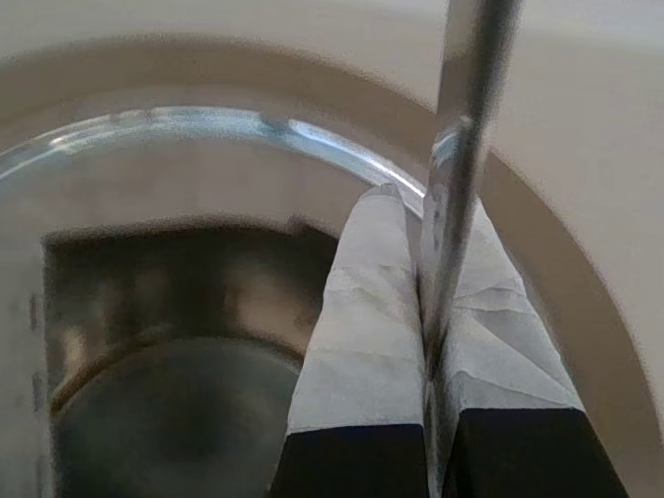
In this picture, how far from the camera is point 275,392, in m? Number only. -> 0.209
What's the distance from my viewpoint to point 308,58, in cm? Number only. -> 26.9
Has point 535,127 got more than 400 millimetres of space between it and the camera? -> no
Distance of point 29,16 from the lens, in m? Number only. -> 0.257
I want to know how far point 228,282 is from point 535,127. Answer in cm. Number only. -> 15.1
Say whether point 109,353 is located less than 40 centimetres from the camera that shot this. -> yes
